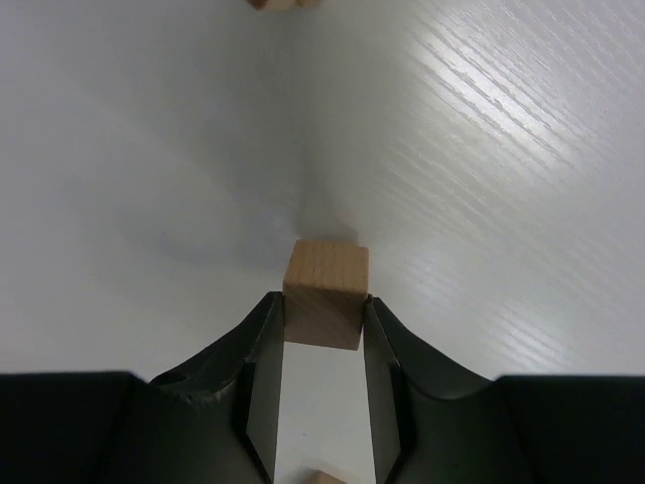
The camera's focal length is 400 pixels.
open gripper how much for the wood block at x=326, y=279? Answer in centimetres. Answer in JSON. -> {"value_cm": 2.9}
